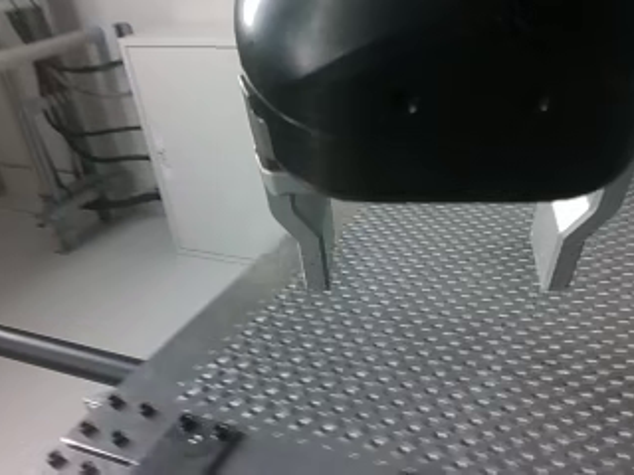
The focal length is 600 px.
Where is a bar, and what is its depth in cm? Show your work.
Location: (42, 351)
Edges: (46, 367), (53, 336)
Apparent span = sqrt((53 - 46)^2 + (367 - 336)^2) = 32 px
True span ≈ 2.9 cm
Depth = focal length * true span / apparent span = 600 * 2.9 / 32 = 54.4 cm
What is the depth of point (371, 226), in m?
0.704
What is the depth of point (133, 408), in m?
0.464
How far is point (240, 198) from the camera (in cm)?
183.0
